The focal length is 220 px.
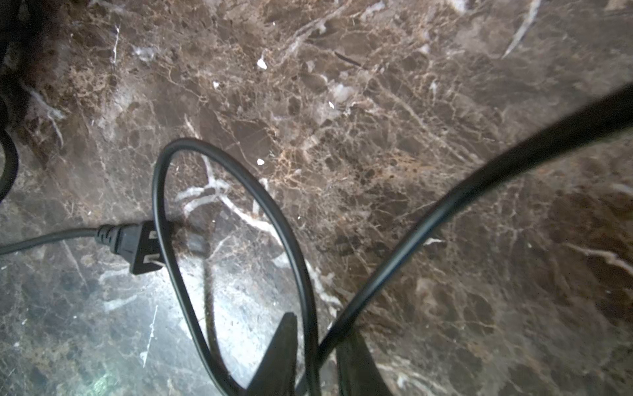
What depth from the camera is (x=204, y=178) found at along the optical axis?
0.135 m

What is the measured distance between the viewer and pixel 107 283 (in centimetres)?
13.7

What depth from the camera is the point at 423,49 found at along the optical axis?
12.6 cm

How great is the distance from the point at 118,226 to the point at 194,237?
42mm

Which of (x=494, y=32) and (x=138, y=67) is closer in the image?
(x=494, y=32)

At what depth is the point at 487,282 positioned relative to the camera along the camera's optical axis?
114 mm

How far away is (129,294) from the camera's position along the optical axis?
0.443ft

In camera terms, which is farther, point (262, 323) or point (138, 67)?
point (138, 67)

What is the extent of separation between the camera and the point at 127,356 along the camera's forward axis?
13.3cm

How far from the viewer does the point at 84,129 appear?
147 millimetres

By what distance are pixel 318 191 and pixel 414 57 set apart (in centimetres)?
9.0

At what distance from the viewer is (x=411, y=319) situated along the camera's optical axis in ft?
0.382

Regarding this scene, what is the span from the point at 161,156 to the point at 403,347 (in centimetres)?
16.8

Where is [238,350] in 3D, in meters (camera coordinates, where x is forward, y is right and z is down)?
(0.125, -0.044, 0.081)

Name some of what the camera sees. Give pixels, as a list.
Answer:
- cord (479, 180)

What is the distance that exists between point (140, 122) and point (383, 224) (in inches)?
6.42

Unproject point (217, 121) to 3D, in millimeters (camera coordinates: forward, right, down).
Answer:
(137, -61, -43)
